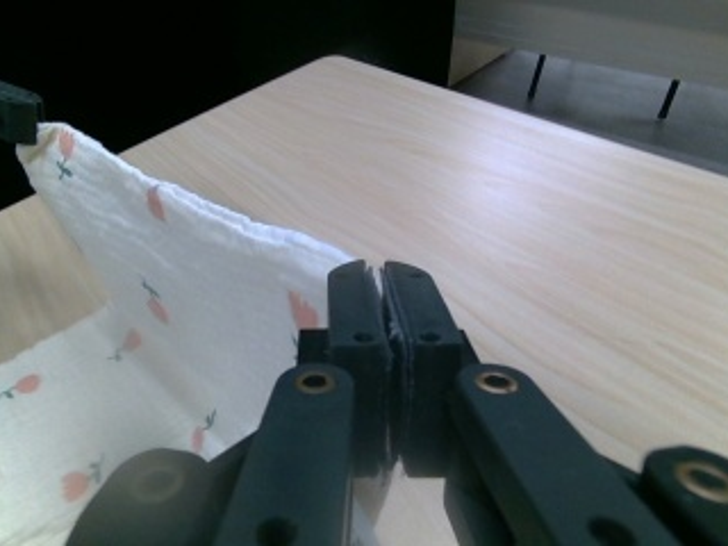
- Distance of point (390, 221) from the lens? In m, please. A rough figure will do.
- Roughly 0.39 meters from the viewpoint.
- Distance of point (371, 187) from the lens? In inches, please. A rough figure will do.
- Close to 17 inches.
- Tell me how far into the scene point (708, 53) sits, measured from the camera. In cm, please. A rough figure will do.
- Roughly 124 centimeters from the viewpoint.
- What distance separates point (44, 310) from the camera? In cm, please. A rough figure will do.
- The camera is 36 centimeters from point (44, 310).
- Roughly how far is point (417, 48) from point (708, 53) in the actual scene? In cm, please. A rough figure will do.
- About 70 centimeters, straight-line.
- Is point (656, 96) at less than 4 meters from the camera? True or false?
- True.
